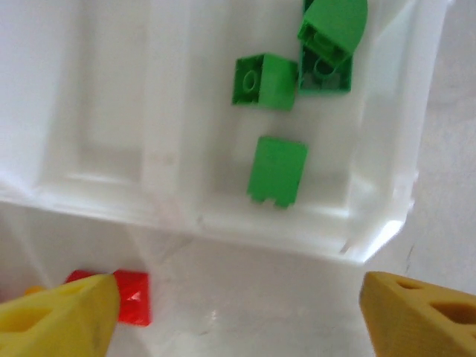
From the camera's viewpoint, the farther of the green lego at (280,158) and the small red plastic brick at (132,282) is the small red plastic brick.
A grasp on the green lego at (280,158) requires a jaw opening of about 31 mm.
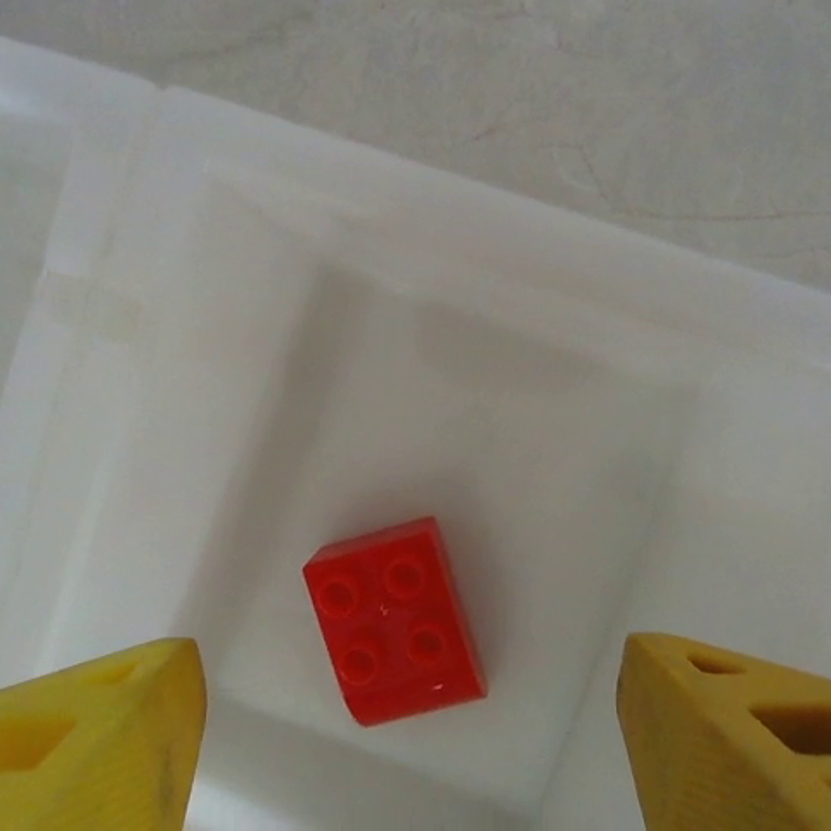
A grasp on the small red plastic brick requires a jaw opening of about 32 mm.
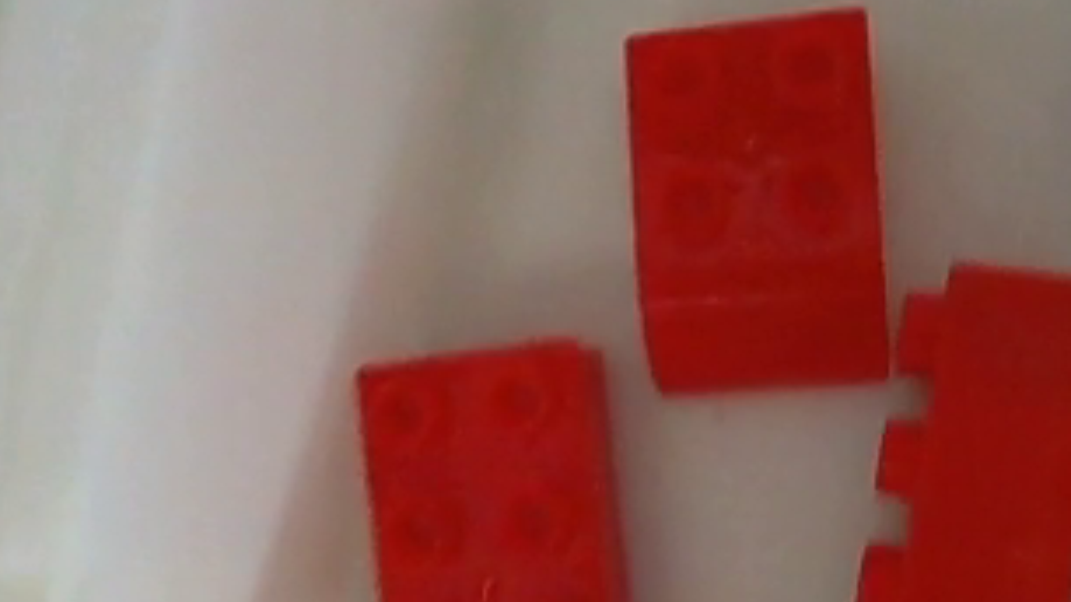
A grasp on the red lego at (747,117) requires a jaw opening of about 31 mm.
